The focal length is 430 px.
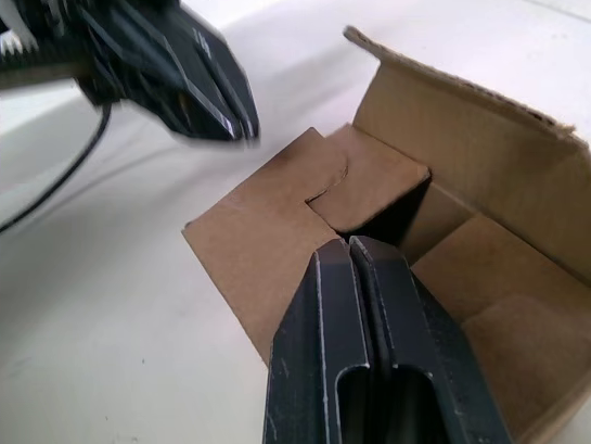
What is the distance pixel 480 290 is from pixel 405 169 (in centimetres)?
4.3

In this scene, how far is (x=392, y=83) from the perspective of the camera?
12.3 cm

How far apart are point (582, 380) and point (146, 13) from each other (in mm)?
140

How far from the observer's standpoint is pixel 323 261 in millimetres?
84

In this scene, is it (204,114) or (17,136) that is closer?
(204,114)

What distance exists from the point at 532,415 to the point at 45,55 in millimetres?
164

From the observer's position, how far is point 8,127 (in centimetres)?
37.3

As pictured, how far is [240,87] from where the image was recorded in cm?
11.6

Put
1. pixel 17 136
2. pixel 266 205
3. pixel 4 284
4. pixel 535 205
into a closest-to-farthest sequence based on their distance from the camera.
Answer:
pixel 535 205
pixel 266 205
pixel 4 284
pixel 17 136

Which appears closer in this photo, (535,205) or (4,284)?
(535,205)

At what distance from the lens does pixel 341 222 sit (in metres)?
0.119

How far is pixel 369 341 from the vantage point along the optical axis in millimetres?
64

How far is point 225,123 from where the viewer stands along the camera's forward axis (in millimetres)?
109

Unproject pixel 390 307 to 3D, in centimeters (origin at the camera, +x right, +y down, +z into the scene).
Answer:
(1.5, 1.4, 6.7)

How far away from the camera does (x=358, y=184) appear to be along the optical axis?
12.7cm

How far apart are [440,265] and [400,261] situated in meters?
0.028

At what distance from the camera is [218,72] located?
0.116 metres

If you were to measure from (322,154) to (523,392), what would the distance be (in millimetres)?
88

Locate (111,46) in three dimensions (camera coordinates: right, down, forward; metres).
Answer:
(-0.054, -0.051, 0.127)

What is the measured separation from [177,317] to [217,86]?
4.73 inches

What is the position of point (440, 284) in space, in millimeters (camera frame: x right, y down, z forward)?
(36, 16, 103)

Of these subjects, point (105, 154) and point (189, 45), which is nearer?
point (189, 45)

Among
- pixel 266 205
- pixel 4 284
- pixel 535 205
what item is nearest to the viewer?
pixel 535 205
